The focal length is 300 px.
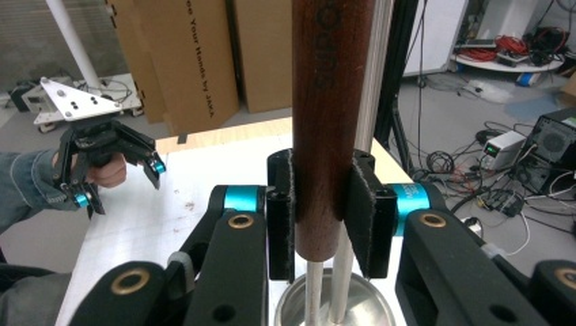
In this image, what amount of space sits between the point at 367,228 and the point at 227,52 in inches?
74.71

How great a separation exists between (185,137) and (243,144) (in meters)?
0.163

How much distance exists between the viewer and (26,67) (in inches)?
94.31

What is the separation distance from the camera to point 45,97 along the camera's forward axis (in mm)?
1897

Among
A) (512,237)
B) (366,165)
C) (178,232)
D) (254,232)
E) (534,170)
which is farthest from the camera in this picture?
(534,170)

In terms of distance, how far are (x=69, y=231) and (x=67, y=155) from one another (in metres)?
1.175

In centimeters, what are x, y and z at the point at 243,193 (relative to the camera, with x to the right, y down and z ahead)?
(-1.2, 0.9, 8.3)

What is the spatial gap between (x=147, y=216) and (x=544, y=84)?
295.1cm

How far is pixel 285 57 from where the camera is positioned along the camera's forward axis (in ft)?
6.180

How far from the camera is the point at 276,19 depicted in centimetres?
172.8

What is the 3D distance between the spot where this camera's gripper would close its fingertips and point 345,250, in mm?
167

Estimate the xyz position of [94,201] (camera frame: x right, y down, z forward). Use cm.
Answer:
(-23.1, 4.7, 34.9)

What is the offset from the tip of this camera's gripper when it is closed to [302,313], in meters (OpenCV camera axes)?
(0.008, 0.183, 0.257)

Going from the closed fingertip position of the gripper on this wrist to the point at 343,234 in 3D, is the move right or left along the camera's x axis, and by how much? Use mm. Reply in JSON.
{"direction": "right", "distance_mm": 37}

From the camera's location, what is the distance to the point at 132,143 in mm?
418

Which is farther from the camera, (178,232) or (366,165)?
(178,232)

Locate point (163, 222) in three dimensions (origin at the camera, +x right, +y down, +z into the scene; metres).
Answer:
(-0.212, 0.102, 0.499)

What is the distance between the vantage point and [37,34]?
2306 millimetres

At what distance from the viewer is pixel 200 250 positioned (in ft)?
0.230

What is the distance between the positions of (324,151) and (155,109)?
2.006 m

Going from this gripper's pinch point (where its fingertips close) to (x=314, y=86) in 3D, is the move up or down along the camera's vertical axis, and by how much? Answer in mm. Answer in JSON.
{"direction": "up", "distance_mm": 25}

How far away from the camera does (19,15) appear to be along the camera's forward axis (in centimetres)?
220.8

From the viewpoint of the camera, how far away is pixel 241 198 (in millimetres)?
81

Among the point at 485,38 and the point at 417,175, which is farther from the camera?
the point at 485,38

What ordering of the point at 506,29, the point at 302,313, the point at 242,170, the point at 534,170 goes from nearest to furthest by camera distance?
the point at 302,313, the point at 242,170, the point at 534,170, the point at 506,29

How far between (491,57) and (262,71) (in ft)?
6.082

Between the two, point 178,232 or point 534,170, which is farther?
point 534,170
